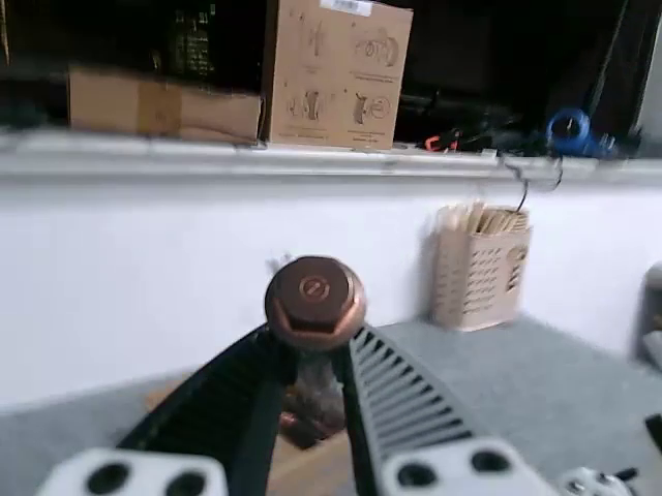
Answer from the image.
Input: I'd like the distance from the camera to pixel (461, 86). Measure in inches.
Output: 43.6
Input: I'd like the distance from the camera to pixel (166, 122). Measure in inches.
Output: 18.5
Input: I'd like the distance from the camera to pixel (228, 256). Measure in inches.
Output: 22.2
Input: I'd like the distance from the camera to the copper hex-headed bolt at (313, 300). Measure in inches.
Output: 4.2
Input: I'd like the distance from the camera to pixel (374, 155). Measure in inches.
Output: 23.7
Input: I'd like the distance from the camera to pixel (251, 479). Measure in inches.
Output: 3.2
